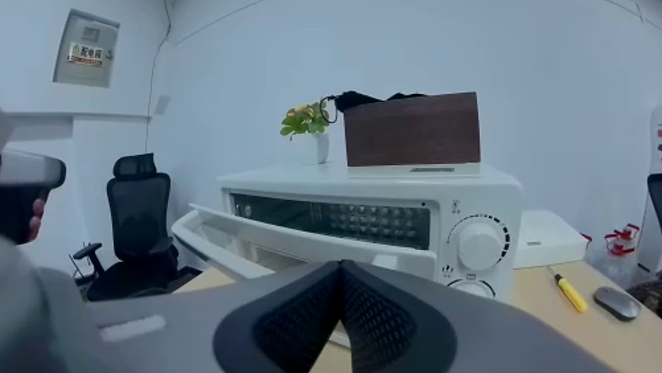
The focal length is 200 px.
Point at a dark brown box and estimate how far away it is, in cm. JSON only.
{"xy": [412, 130], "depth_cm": 27.5}
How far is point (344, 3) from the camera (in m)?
0.989
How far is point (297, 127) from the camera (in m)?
0.437
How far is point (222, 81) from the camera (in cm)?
123.1
